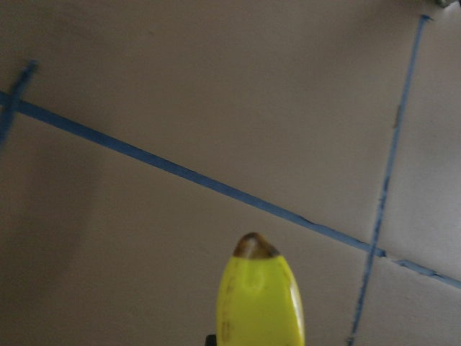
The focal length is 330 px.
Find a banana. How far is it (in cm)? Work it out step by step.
Pixel: (258, 306)
Edges: (219, 289), (297, 289)
Apparent size = 297 - 219 = 78 px
Real size ≈ 3.2 cm
Distance from the camera = focal length × real size / apparent size = 330 × 3.2 / 78 = 13.5 cm
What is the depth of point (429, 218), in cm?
46.4
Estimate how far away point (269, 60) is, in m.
0.36
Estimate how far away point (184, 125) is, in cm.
32.1
